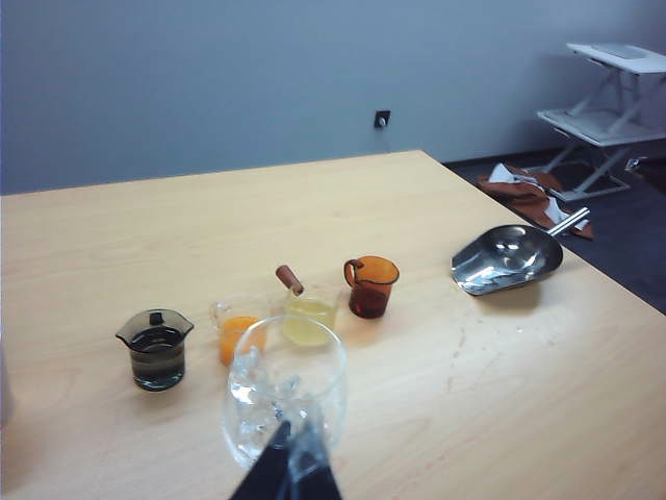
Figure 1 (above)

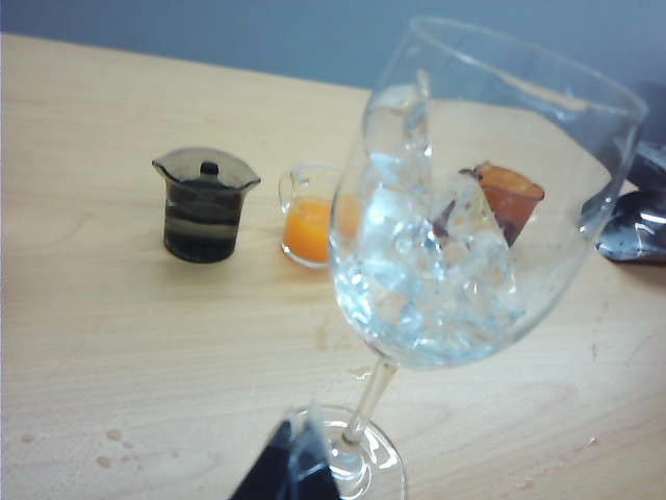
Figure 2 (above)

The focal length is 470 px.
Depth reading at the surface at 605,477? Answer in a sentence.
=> The range from the camera to the surface at 605,477 is 28 cm.
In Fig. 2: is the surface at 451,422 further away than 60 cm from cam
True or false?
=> False.
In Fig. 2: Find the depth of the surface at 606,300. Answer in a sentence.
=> From the lens, the surface at 606,300 is about 44 cm away.
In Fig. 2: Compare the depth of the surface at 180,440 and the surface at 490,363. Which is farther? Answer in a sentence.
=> Of the surface at 180,440 and the surface at 490,363, the one farther from the camera is the surface at 490,363.
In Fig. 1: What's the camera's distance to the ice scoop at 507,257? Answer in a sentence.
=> The estimated depth of the ice scoop at 507,257 from the camera is 72 cm.
